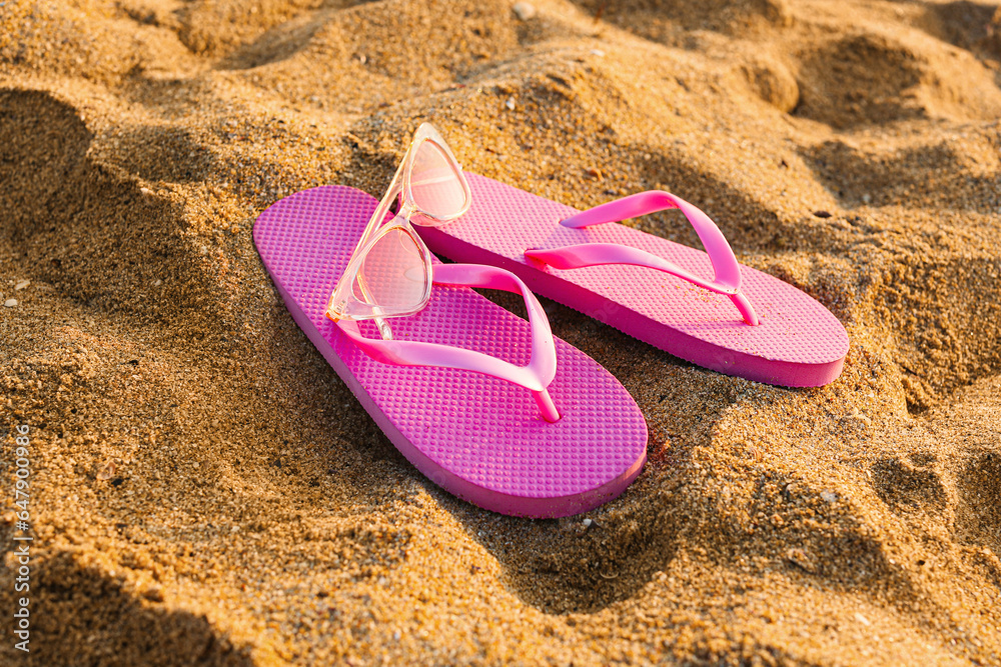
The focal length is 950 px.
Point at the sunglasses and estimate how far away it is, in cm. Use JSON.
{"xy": [396, 239], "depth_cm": 48.9}
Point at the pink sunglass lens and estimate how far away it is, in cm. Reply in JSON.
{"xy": [392, 273], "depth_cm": 48.0}
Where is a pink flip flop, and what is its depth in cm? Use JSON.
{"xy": [652, 281], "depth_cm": 50.5}
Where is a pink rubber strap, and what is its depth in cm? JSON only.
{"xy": [645, 258], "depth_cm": 47.1}
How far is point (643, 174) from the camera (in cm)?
58.0
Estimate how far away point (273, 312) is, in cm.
48.0
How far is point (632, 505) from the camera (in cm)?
41.8
